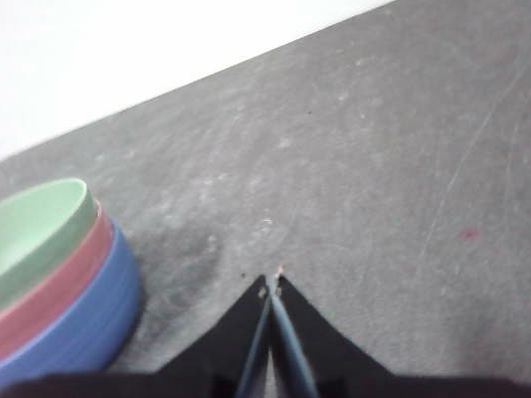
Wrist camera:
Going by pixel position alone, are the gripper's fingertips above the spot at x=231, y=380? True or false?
True.
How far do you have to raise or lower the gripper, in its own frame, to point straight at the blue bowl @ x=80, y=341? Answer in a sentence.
In the gripper's frame, the vertical correction needed to align with the blue bowl @ x=80, y=341 is 11.1 cm down.
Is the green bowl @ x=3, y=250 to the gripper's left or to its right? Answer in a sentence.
For alignment with the green bowl @ x=3, y=250, the direction of travel is left.
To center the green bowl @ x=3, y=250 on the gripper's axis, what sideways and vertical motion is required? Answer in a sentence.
The sideways and vertical offset from the gripper's axis to the green bowl @ x=3, y=250 is 21.3 cm to the left and 9.8 cm down.
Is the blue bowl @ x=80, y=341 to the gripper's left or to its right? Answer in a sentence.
For alignment with the blue bowl @ x=80, y=341, the direction of travel is left.
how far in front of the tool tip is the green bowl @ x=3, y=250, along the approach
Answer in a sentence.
Projected onto the approach axis, the distance from the fingertips to the green bowl @ x=3, y=250 comes to 20.9 cm.
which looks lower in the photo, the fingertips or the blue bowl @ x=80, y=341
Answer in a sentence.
The blue bowl @ x=80, y=341 is lower in the photo.
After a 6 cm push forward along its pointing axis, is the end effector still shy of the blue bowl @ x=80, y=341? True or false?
True.
